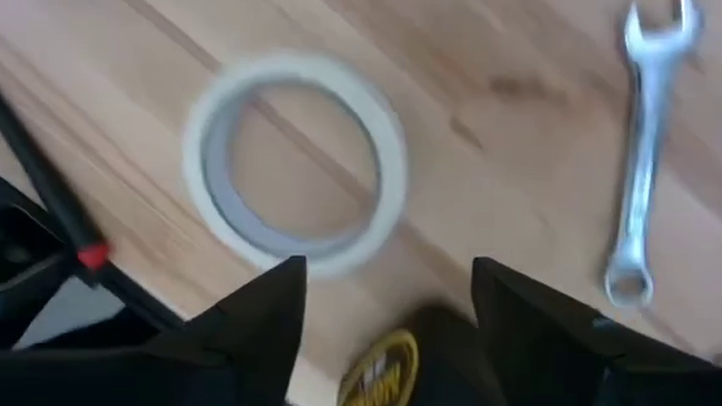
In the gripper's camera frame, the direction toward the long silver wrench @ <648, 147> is up.
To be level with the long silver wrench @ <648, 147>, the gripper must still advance 6 cm.
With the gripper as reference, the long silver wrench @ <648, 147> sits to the right.
